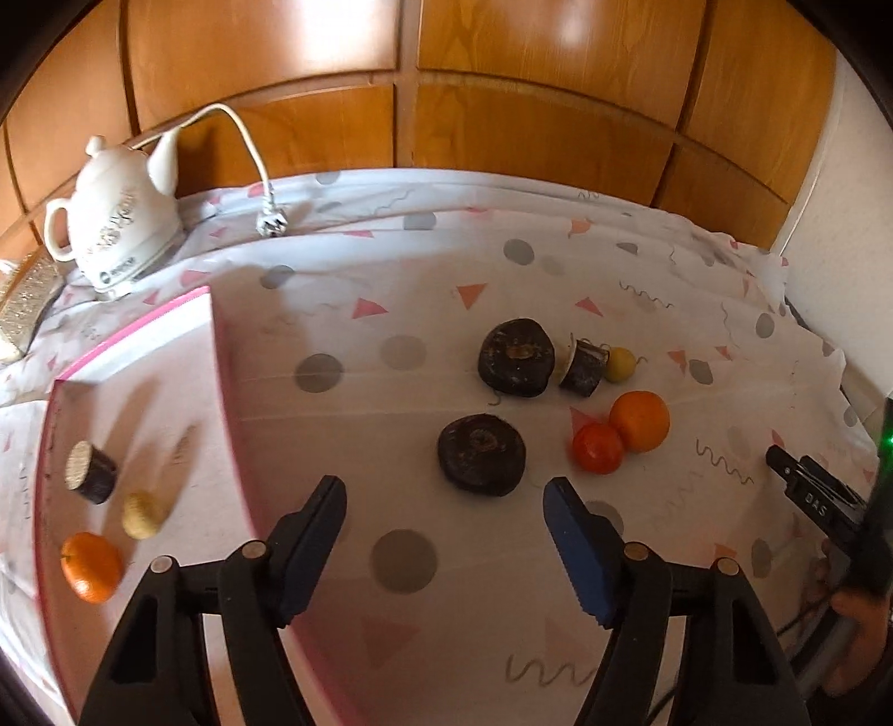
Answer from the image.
Operator: For my lab report, what is the width of the dark round fruit at (481, 462)? Use a full sentence.
Robot: The dark round fruit at (481, 462) measures 43 mm across.
Operator: Which is closest to the camera between the small yellow fruit at (620, 365) and the red tomato? Use a full sentence.
Robot: Of the small yellow fruit at (620, 365) and the red tomato, the shallower in depth is the red tomato.
Operator: i need the depth for the dark round fruit at (481, 462)
Use a full sentence.
Robot: The camera sees the dark round fruit at (481, 462) at a depth of 157 mm.
